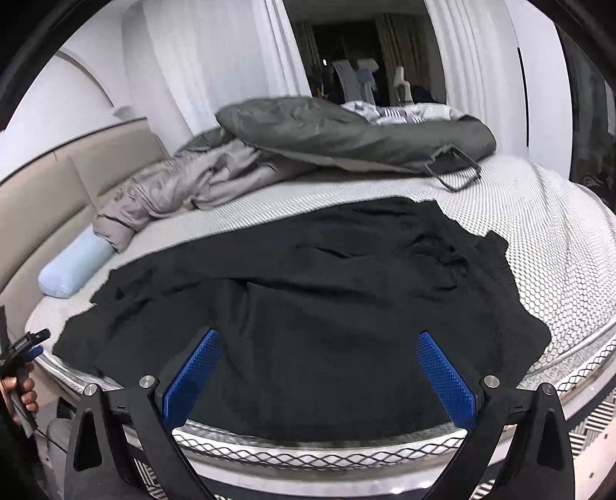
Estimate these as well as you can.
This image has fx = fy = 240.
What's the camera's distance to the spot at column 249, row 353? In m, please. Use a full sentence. From the lens, the spot at column 249, row 353 is about 0.230 m away.
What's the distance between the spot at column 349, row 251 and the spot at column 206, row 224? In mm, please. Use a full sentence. The vector from the spot at column 349, row 251 to the spot at column 206, row 224 has a length of 511 mm.
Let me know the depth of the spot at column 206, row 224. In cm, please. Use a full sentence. The spot at column 206, row 224 is at a depth of 67.7 cm.
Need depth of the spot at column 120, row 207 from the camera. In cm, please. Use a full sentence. In camera coordinates, the spot at column 120, row 207 has a depth of 79.0 cm.
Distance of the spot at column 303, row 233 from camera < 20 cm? No
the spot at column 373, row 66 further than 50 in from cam Yes
